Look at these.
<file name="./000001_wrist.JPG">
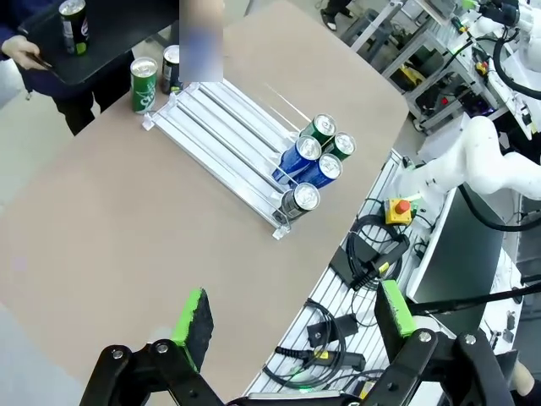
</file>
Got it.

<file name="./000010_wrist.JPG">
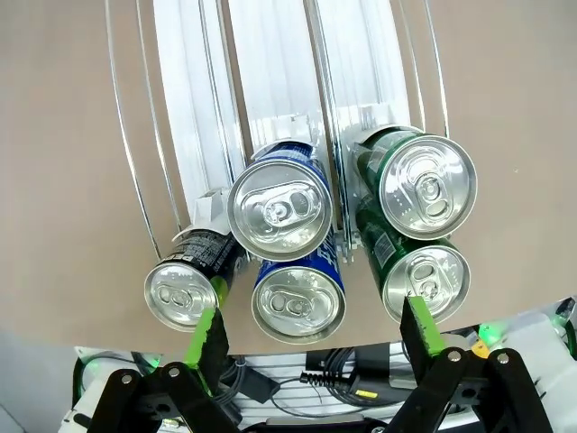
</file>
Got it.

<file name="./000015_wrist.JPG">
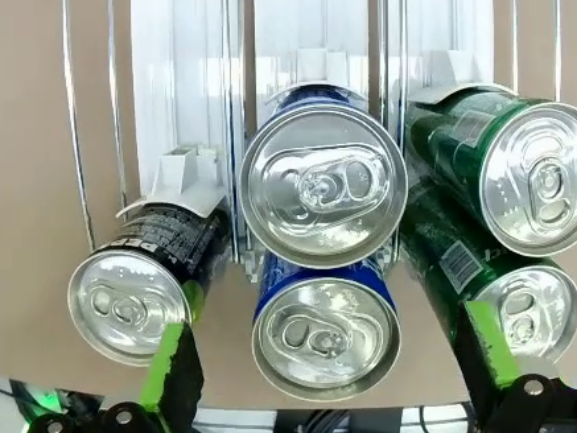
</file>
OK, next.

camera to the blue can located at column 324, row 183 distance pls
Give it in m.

0.140 meters

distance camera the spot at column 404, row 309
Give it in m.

0.313 meters

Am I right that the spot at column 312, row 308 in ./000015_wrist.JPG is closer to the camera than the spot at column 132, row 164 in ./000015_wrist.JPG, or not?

Yes

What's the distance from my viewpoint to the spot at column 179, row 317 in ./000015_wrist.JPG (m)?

0.177 meters

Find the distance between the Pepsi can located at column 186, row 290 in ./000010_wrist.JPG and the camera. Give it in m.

0.194 meters

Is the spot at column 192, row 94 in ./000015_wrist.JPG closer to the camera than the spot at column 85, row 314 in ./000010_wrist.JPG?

Yes

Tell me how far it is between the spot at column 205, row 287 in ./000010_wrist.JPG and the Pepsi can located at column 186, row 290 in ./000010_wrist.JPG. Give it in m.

0.013 meters

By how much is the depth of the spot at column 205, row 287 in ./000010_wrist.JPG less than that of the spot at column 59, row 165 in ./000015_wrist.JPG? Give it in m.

0.096 meters

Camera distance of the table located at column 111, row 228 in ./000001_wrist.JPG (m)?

0.521 meters

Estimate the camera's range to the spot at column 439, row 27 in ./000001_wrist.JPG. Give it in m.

1.760 meters

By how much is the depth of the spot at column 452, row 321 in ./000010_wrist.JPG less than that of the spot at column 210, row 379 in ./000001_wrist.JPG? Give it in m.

0.177 meters

